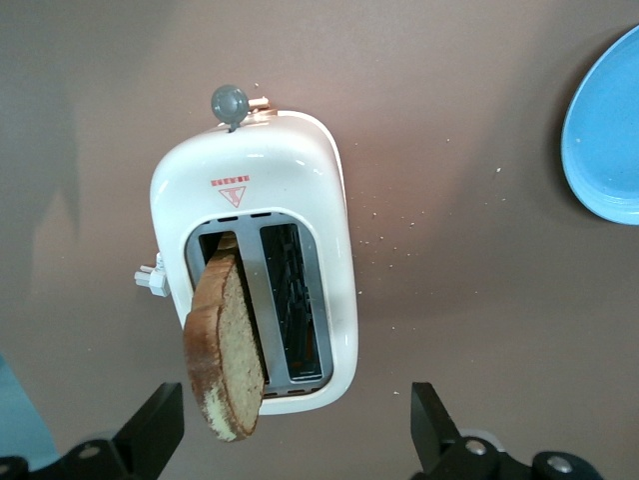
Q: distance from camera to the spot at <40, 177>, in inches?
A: about 15.7 in
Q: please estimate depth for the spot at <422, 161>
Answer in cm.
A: about 39.6 cm
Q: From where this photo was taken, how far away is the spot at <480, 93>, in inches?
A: about 14.7 in
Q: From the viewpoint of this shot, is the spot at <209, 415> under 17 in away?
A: yes
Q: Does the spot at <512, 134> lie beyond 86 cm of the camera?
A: no
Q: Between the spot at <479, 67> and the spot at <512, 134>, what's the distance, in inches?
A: about 2.9 in
